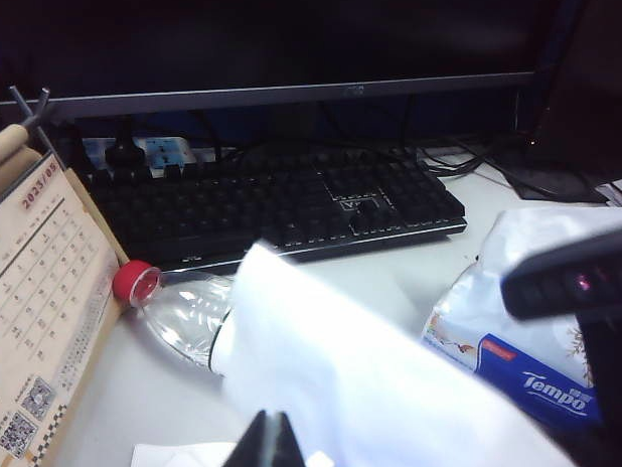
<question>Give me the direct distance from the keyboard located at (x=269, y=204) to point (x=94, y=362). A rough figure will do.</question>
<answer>Roughly 21 cm.</answer>
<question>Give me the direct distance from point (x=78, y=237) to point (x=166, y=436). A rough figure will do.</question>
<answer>Roughly 14 cm.</answer>
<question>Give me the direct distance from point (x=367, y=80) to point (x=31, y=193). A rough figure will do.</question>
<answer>Roughly 33 cm.</answer>
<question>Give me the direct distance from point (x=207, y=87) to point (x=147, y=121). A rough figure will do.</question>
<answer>Roughly 18 cm.</answer>
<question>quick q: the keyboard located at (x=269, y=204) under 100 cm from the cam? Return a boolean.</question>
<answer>true</answer>
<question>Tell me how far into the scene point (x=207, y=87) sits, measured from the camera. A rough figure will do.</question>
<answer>39 cm from the camera.</answer>
